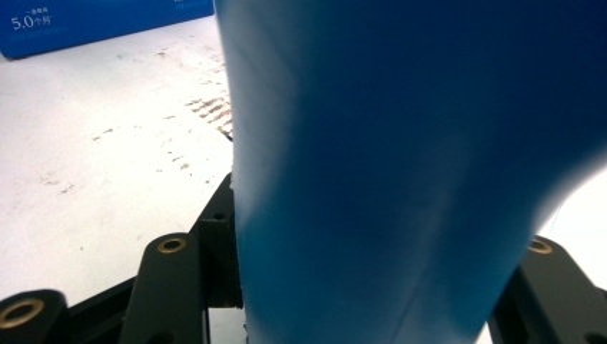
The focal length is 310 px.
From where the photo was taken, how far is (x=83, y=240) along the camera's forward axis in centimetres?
16.1

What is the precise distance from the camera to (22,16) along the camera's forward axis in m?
0.299

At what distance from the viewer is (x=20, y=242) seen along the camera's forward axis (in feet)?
0.518

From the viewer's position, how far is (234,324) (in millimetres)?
123

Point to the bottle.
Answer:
[400, 172]

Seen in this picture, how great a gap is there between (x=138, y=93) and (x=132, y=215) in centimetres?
14.4

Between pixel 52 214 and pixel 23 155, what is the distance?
68 mm

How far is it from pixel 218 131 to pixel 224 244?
0.552 feet

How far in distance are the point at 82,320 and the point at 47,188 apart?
0.540 ft

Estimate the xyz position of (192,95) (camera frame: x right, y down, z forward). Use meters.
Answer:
(-0.097, -0.067, 0.274)

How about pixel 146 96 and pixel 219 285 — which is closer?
pixel 219 285

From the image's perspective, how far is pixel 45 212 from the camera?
0.172m

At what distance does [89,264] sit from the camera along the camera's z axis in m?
0.150

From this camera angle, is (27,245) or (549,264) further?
(27,245)

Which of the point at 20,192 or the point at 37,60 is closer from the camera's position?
the point at 20,192

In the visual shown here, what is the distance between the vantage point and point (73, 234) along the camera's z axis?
163 mm

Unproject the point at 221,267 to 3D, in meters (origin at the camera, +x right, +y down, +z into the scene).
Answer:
(-0.021, 0.025, 0.081)

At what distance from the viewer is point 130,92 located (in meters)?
0.272
